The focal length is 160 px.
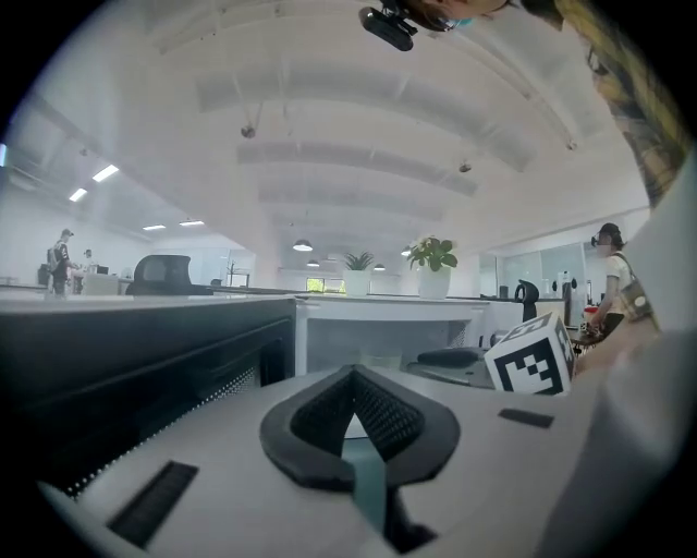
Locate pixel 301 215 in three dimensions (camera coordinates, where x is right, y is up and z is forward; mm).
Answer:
(-1479, 1987, 4648)

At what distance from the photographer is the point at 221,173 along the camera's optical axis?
246.6 cm

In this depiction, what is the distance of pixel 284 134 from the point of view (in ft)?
7.380

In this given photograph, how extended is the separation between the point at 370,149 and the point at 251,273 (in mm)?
4847

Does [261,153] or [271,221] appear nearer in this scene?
[261,153]

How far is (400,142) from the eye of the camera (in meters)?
2.393

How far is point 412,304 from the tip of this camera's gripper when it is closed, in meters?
0.151

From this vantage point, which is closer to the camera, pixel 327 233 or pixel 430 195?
pixel 430 195

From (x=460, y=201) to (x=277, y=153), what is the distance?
14.858 ft

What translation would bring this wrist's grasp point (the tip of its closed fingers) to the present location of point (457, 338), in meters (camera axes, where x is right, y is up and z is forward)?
(0.204, -0.059, 0.172)

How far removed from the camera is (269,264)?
5.683 m

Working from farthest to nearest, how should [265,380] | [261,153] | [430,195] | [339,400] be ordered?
1. [430,195]
2. [261,153]
3. [265,380]
4. [339,400]

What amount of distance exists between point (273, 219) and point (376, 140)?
12.545ft

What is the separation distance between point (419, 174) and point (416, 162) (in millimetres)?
361

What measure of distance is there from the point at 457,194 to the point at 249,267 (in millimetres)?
6480

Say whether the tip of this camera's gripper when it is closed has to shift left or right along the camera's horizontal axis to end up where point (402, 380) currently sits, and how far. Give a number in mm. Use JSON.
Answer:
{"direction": "right", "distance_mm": 20}

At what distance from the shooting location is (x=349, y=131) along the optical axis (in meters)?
2.269

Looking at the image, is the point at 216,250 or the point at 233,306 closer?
the point at 233,306

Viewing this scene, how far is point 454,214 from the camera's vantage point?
4175 mm

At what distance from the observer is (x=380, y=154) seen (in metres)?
2.731

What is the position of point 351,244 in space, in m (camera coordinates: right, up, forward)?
(0.031, 1.332, 5.900)

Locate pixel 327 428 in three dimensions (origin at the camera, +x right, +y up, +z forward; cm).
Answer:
(-1.2, -7.8, 6.9)

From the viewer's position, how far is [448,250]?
31.2 cm

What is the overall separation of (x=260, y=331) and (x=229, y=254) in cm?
591.2

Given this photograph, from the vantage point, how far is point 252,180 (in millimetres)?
3289

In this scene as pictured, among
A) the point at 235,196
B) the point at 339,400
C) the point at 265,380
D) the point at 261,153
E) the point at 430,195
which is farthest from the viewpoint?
the point at 430,195

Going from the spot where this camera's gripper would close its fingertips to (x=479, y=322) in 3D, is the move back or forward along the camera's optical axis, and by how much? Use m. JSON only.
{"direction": "forward", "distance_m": 0.142}
